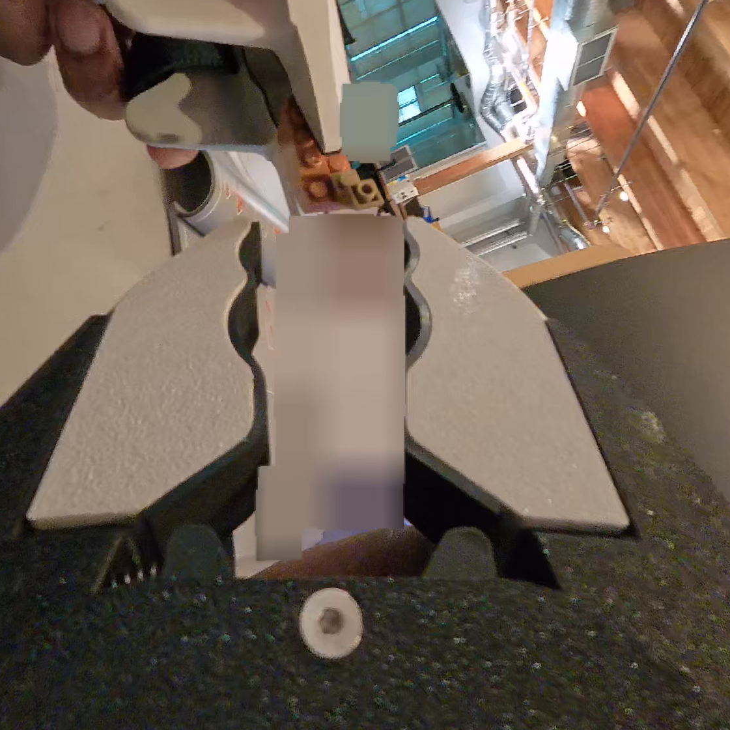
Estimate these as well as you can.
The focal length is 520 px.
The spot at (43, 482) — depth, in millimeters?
Looks like 67 mm.
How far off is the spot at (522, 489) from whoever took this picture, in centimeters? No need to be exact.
About 7 cm from the camera.
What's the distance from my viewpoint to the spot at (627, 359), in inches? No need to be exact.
It's 26 in away.
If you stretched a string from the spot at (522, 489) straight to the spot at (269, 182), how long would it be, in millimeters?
544 mm or so.
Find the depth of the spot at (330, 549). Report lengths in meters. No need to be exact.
Roughly 0.11 m from the viewpoint.
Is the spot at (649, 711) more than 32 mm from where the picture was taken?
yes
